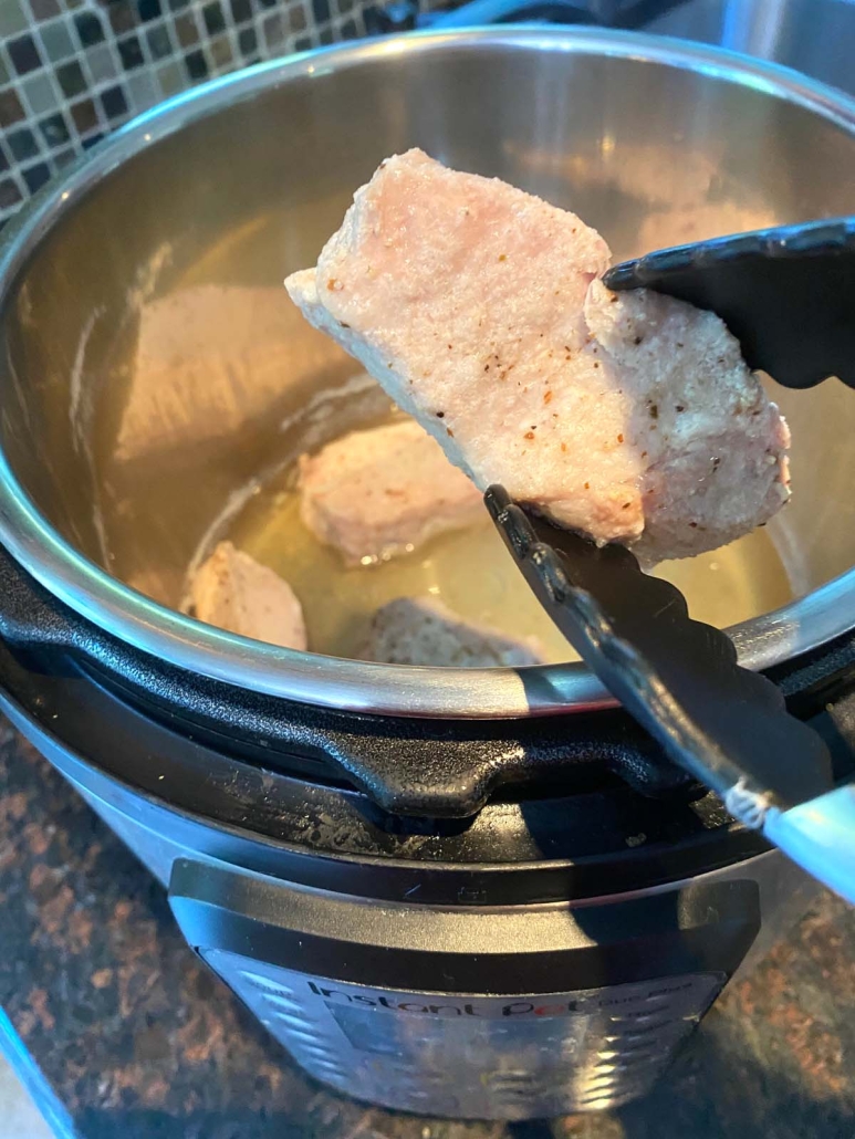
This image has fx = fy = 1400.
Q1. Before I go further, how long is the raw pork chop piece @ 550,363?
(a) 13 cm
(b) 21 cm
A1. a

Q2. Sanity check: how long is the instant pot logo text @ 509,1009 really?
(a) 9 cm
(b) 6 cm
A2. a

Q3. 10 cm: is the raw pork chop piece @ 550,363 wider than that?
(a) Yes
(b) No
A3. b

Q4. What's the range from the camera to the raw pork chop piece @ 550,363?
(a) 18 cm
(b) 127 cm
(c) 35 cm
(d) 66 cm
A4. c

